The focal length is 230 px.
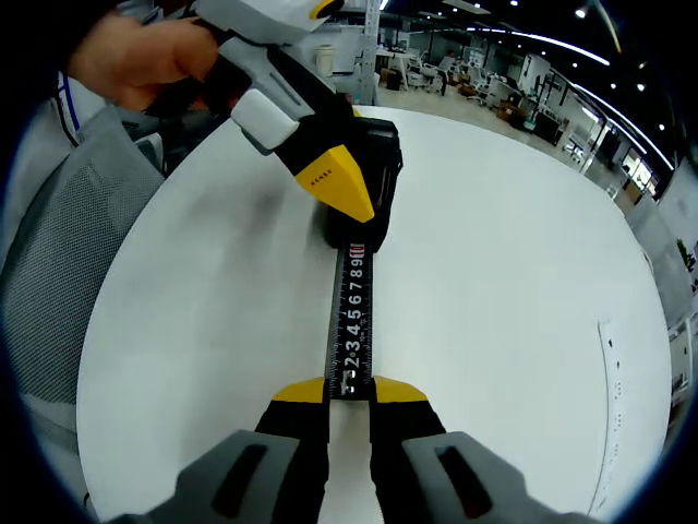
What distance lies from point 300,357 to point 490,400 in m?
0.129

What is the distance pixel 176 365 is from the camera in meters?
0.118

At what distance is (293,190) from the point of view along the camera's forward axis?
0.711 feet

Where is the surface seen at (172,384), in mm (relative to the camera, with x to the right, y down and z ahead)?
(-128, 82, 109)

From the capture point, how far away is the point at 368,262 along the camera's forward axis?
0.505 ft

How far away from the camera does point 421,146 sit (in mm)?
286

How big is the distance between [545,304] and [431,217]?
0.459 feet

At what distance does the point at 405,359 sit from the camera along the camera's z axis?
13.3cm

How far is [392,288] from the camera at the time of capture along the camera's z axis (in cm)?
16.1

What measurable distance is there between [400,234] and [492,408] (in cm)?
15.4

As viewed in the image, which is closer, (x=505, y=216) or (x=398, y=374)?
(x=398, y=374)

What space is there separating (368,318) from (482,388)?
9.3cm

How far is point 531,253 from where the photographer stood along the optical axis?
7.41 inches

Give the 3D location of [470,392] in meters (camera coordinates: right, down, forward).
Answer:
(0.075, 0.081, 0.120)

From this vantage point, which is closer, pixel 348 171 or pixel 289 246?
pixel 348 171

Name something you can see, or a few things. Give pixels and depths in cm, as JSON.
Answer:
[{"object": "case", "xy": [369, 175], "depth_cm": 13.3}]

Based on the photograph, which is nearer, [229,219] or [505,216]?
[229,219]

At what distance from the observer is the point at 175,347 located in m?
0.124
